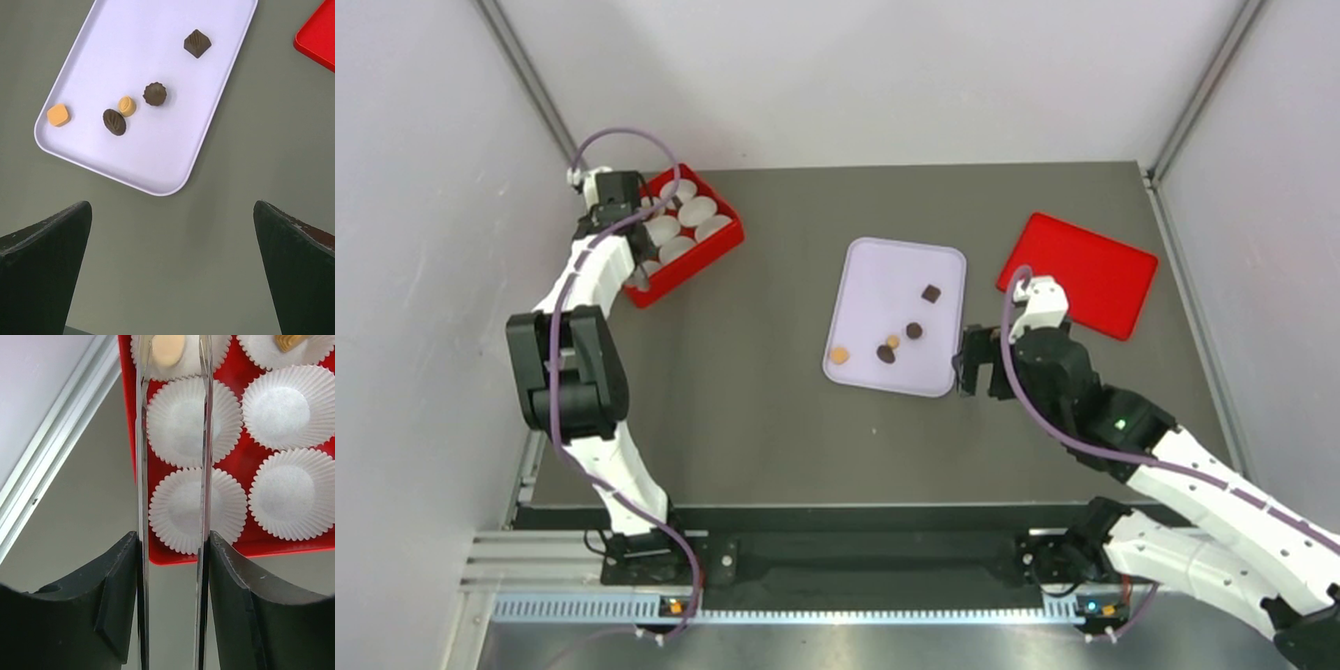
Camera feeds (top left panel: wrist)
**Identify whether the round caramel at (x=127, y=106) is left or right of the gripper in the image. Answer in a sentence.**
In the photo, the round caramel at (x=127, y=106) is found to the left of the gripper.

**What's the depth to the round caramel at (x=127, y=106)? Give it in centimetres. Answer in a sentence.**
The distance between the camera and the round caramel at (x=127, y=106) comes out to 34.4 cm.

